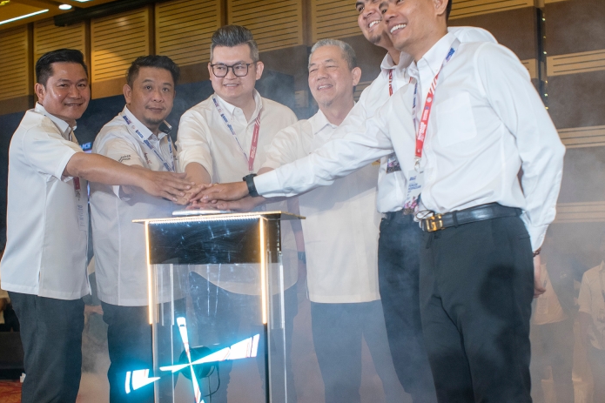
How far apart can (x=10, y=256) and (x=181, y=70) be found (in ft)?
15.6

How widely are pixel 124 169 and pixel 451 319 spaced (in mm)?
1051

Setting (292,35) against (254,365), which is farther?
(292,35)

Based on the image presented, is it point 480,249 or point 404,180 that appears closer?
point 480,249

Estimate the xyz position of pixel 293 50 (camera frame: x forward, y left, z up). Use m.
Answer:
(6.30, 0.08, 1.30)

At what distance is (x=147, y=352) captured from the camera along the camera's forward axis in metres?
2.26

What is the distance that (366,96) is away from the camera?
90.4 inches

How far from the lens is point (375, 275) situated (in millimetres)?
2280

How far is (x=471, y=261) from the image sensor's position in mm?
1714

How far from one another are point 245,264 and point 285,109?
97 centimetres

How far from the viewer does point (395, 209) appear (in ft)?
6.97

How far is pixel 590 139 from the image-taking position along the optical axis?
17.3ft

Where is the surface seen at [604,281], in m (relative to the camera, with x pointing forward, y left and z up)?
(4.56, -1.86, -0.50)

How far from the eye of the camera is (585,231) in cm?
526

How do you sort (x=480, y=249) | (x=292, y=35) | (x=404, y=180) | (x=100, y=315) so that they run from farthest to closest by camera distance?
1. (x=292, y=35)
2. (x=100, y=315)
3. (x=404, y=180)
4. (x=480, y=249)

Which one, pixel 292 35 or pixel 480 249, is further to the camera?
pixel 292 35

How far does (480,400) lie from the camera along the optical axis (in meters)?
1.71

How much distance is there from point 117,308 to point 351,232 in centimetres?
81

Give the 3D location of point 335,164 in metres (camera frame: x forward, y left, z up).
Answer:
(2.05, -0.09, 0.11)

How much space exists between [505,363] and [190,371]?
767mm

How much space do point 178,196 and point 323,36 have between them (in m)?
4.43

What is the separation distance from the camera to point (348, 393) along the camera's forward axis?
7.32ft

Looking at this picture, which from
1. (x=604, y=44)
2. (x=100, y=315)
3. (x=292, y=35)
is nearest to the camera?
(x=100, y=315)
